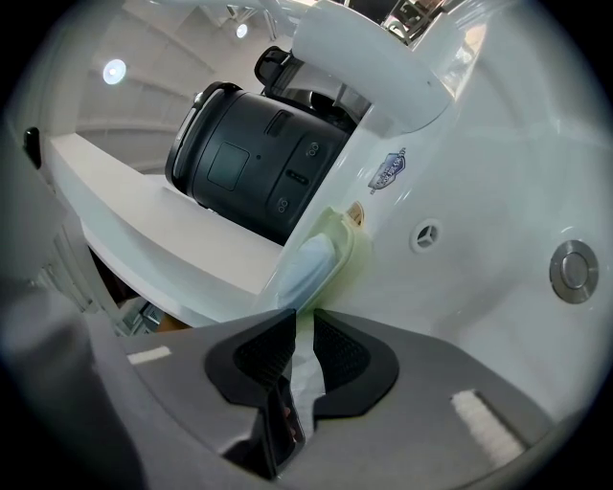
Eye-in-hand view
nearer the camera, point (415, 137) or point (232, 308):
point (415, 137)
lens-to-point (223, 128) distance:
0.396 metres
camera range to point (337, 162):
0.148 metres
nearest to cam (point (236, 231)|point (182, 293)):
point (182, 293)
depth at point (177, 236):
0.284 metres
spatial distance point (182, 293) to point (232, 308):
0.147 metres
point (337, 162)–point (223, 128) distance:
0.517 metres
